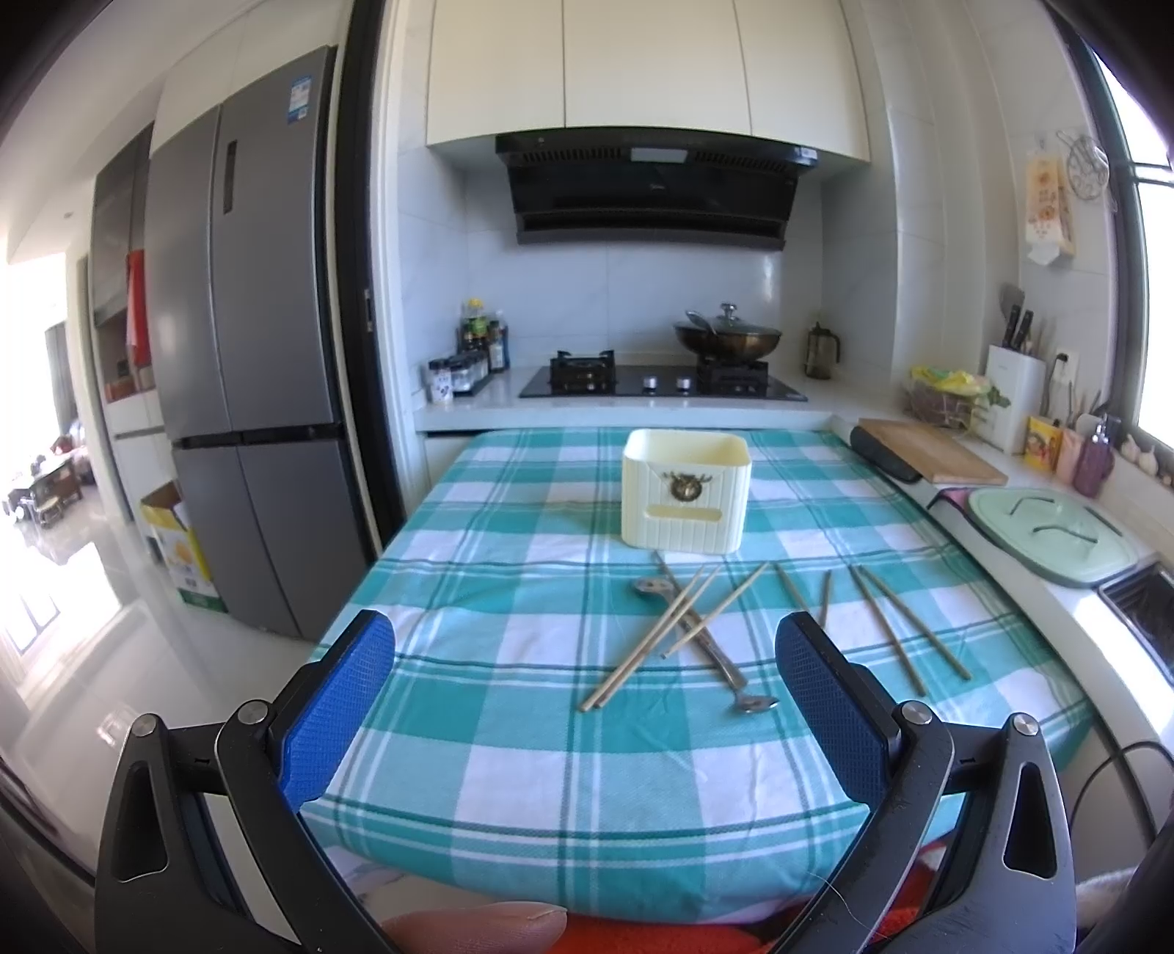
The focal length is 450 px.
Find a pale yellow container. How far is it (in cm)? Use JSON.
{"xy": [687, 481], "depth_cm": 53.5}
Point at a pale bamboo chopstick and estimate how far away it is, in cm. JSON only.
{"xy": [756, 574], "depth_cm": 51.8}
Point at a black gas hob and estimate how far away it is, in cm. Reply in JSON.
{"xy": [572, 376], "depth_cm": 122.3}
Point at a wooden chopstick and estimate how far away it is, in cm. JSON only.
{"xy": [907, 610], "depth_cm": 42.5}
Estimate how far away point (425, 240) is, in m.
1.035
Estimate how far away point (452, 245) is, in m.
1.241
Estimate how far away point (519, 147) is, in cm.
93.9
